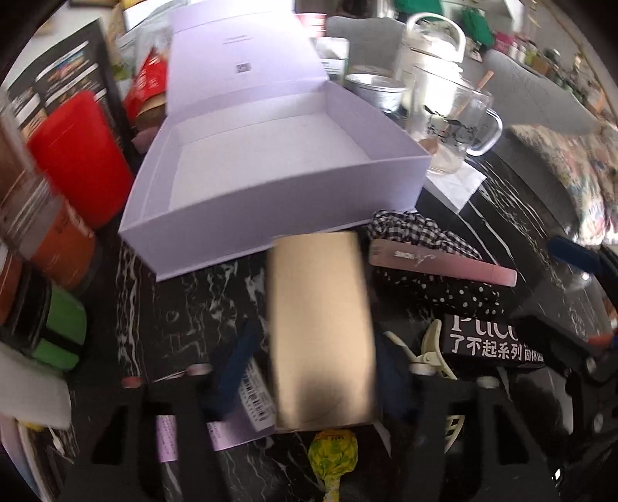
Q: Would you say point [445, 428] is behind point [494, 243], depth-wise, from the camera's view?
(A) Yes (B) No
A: B
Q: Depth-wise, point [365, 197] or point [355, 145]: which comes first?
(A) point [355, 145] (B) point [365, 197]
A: B
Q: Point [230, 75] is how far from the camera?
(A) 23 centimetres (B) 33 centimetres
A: A
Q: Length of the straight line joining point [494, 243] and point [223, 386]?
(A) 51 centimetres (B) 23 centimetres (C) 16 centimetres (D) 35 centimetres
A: B
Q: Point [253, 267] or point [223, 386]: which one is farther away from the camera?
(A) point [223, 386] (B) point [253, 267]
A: B
